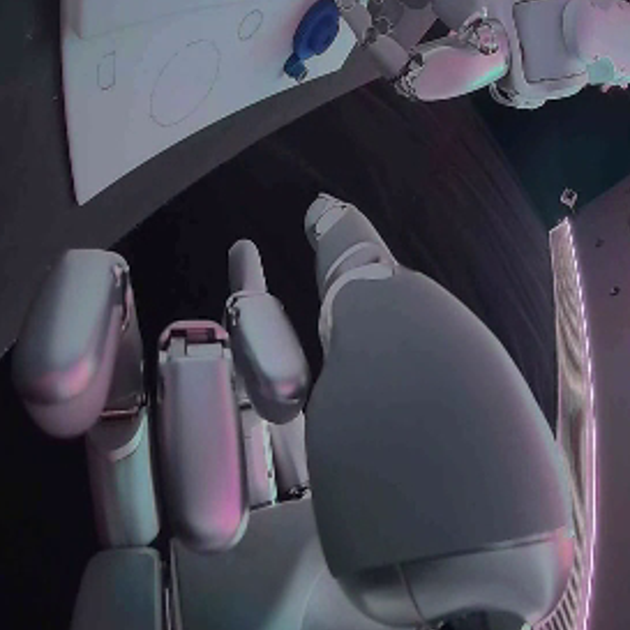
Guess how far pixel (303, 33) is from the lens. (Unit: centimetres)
24.9 cm

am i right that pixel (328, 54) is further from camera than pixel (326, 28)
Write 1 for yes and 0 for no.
1

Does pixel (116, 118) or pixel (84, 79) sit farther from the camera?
pixel (116, 118)

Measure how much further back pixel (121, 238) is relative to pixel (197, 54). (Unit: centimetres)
11.1 cm

